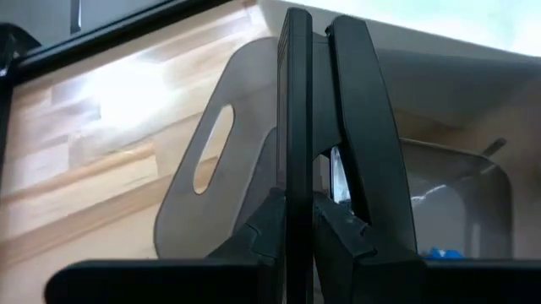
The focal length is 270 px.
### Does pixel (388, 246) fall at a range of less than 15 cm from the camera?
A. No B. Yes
B

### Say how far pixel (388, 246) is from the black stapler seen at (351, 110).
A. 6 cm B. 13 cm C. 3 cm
A

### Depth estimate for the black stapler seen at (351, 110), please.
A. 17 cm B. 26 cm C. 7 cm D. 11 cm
D

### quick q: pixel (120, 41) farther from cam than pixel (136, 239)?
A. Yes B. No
A

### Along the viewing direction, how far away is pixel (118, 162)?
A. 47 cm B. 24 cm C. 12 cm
B

